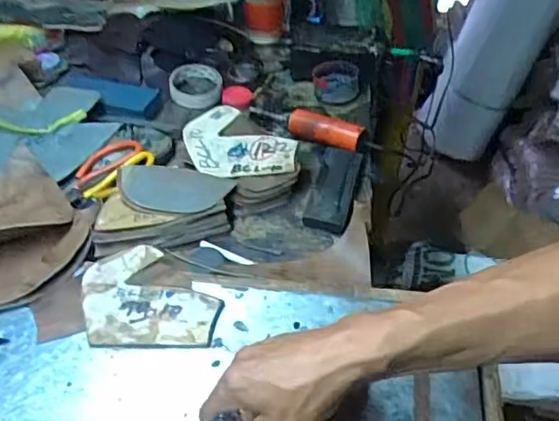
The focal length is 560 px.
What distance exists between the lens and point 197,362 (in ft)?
1.66

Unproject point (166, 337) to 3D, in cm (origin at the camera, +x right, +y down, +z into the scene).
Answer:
(-10.5, 11.9, 52.0)

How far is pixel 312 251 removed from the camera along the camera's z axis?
2.099 feet

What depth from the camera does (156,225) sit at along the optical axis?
623mm

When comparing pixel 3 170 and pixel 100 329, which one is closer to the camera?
pixel 100 329

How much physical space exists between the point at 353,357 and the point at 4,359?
1.099ft

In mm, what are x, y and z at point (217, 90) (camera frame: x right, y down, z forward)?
(-100, -194, 902)

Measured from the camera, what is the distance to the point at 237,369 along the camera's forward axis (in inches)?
15.69

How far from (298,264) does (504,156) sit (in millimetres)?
1499

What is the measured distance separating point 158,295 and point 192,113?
0.41m

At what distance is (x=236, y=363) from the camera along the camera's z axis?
0.40m

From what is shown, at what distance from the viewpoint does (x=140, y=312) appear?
53.8 centimetres

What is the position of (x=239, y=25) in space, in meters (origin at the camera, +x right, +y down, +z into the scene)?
(-0.073, -0.334, 1.010)

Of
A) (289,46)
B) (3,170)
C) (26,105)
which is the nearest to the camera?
(3,170)

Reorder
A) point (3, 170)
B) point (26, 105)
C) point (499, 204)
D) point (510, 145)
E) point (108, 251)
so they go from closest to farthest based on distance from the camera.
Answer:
point (108, 251) → point (3, 170) → point (26, 105) → point (499, 204) → point (510, 145)

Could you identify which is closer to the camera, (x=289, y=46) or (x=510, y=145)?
(x=289, y=46)

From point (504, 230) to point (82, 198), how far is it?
1322mm

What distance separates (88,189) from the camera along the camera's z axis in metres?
0.69

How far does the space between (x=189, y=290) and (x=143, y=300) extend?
0.152ft

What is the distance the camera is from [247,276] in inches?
23.13

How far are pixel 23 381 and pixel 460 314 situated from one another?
0.38 metres

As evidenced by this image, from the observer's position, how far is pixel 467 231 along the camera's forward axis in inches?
65.12

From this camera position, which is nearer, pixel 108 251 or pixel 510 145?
pixel 108 251
